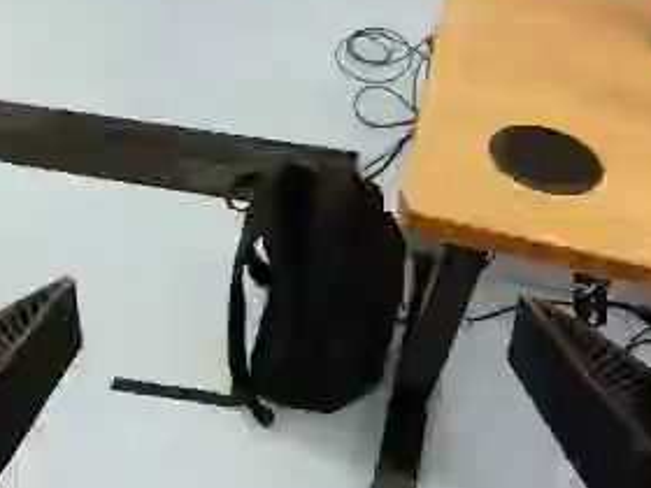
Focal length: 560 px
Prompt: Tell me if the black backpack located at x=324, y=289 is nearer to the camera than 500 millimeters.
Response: nope

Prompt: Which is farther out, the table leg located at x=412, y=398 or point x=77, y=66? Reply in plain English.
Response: Checking the table leg located at x=412, y=398 against point x=77, y=66, the farther from the camera turns out to be point x=77, y=66.

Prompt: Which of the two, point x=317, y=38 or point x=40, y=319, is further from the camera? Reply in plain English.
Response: Given point x=317, y=38 and point x=40, y=319, the farther one from the lens is point x=317, y=38.

